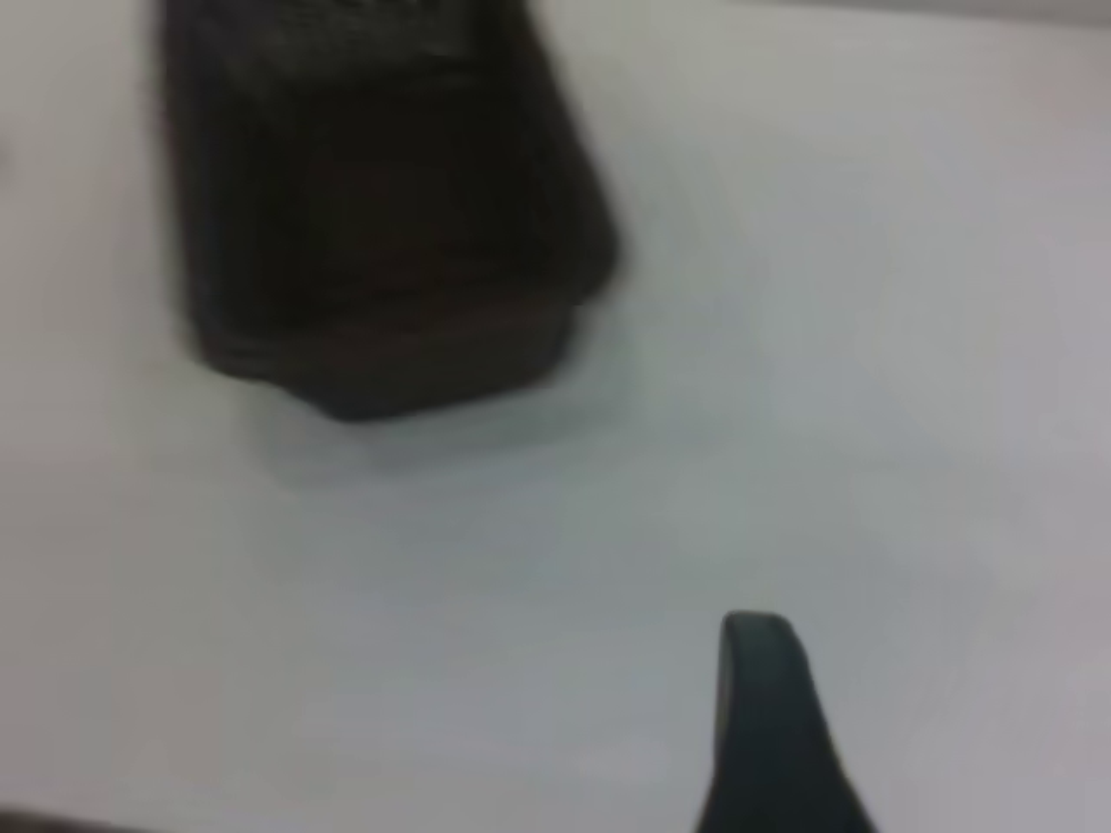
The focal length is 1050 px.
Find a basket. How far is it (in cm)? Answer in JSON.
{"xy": [391, 209], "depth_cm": 57.4}
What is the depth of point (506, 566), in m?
0.488
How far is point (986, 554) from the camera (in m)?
0.484
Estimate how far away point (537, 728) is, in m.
0.447
